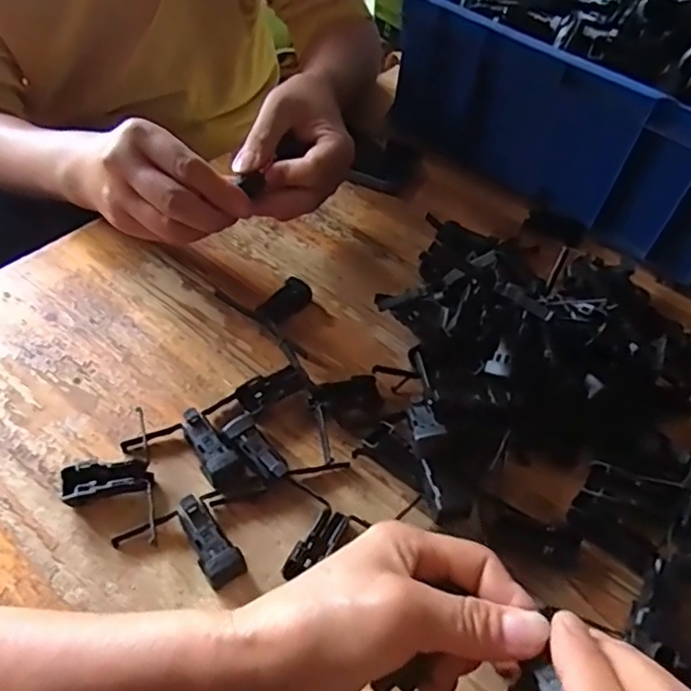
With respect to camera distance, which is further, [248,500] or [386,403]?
[386,403]

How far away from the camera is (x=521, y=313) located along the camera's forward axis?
38.7cm

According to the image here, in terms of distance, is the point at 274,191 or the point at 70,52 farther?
the point at 70,52

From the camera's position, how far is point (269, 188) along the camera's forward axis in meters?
0.403

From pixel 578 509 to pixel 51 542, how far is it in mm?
289

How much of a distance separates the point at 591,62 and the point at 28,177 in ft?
1.471

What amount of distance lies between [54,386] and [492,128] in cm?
42.2

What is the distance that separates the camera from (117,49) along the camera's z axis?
0.614 meters

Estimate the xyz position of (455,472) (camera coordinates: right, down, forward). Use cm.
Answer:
(6.1, 7.1, 34.9)

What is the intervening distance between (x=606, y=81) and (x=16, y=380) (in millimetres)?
462

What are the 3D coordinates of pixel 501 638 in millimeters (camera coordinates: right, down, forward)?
(56, 105, 226)

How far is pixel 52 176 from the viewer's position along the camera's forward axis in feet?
1.514

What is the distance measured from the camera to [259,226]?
0.502 meters

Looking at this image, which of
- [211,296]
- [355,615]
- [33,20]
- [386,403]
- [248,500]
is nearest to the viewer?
[355,615]

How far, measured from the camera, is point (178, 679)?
0.728ft

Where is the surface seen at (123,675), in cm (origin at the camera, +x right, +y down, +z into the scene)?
(-8.2, 12.1, 22.2)

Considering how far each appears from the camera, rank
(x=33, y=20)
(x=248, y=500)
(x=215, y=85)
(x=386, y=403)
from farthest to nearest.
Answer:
(x=215, y=85)
(x=33, y=20)
(x=386, y=403)
(x=248, y=500)

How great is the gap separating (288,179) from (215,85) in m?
0.340

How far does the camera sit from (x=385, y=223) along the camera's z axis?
525 mm

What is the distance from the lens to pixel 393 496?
0.360 m

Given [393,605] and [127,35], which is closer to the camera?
[393,605]

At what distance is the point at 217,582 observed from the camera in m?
0.306

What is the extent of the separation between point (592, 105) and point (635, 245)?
0.382 feet
